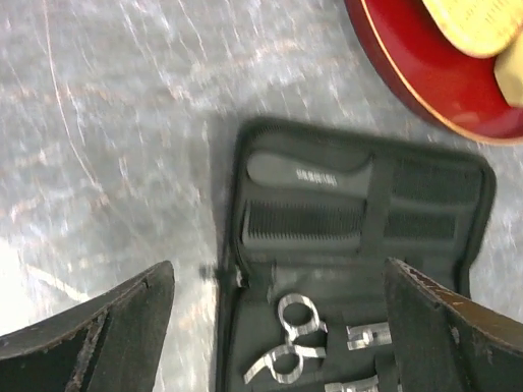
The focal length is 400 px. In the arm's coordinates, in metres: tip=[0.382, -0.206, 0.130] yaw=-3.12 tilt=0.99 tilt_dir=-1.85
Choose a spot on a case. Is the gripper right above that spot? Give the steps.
Case: pixel (330, 204)
Spot straight below the gripper: (204, 258)
Offset right in the image ≈ 0.083 m
Offset up in the image ≈ 0.036 m
Image right, in the arm's axes = (cos(yaw), sin(yaw)) = (cos(-3.12), sin(-3.12)) = (-1.000, -0.022)
Image up, in the arm's axes = (-sin(yaw), cos(yaw)) = (0.022, -1.000)
Move = offset right · image right + offset up · image up = 0.083 · (-1.000, -0.022) + 0.036 · (0.022, -1.000) = (-0.082, -0.038) m
Goal = tip + move = (0.382, -0.206) + (-0.082, -0.038) = (0.300, -0.244) m
Distance to move = √((-0.082)² + (-0.038)²) = 0.090 m
Lined up (within 0.02 m)? 0.090 ≥ 0.02, so no
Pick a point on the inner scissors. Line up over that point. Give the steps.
Inner scissors: pixel (293, 331)
Spot straight below the gripper: (204, 258)
Offset right in the image ≈ 0.059 m
Offset up in the image ≈ -0.050 m
Image right, in the arm's axes = (cos(yaw), sin(yaw)) = (cos(-3.12), sin(-3.12)) = (-1.000, -0.022)
Image up, in the arm's axes = (-sin(yaw), cos(yaw)) = (0.022, -1.000)
Move = offset right · image right + offset up · image up = 0.059 · (-1.000, -0.022) + (-0.050) · (0.022, -1.000) = (-0.060, 0.049) m
Goal = tip + move = (0.382, -0.206) + (-0.060, 0.049) = (0.322, -0.157) m
Distance to move = √((-0.060)² + 0.049²) = 0.077 m
Lined up before moving (within 0.02 m)? 0.077 ≥ 0.02, so no
